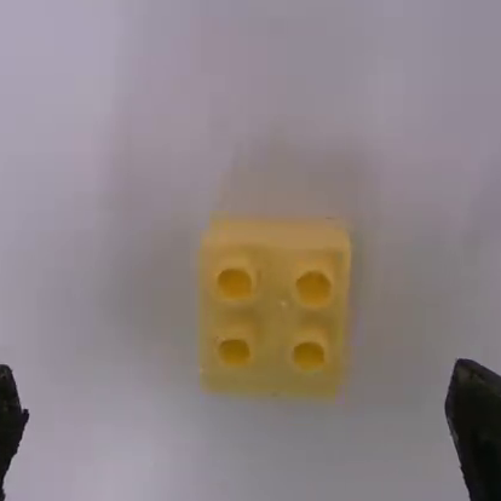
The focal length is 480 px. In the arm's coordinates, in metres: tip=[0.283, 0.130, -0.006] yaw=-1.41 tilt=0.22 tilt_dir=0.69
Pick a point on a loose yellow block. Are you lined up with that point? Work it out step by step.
Loose yellow block: at (275, 309)
Going straight down, the gripper lands at: (238, 365)
Gap right in the image ~ 0.007 m
Gap up in the image ~ 0.014 m
Image right, in the arm's axes = (cos(yaw), sin(yaw)) = (cos(-1.41), sin(-1.41)) = (0.160, -0.987)
Image up, in the arm's axes = (-sin(yaw), cos(yaw)) = (0.987, 0.160)
Move = gap right * image right + gap up * image up = 0.007 * (0.160, -0.987) + 0.014 * (0.987, 0.160) = (0.015, -0.005) m
Target = tip + move = (0.283, 0.130) + (0.015, -0.005) = (0.298, 0.125) m
Length of the move = sqrt(0.015**2 + (-0.005)**2) = 0.016 m
Lined up (within 0.02 m)? 0.016 < 0.02, so yes
